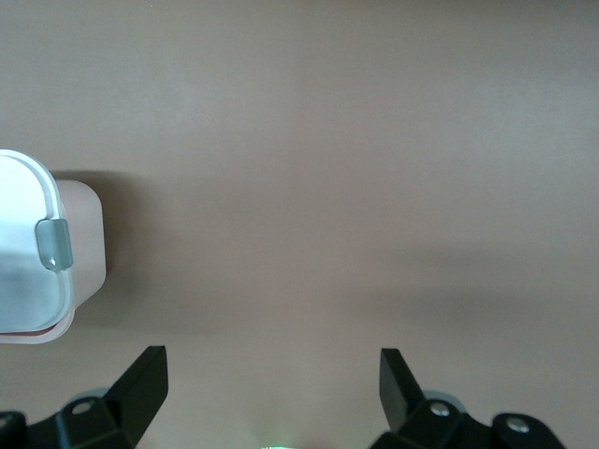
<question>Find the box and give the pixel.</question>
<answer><82, 234></answer>
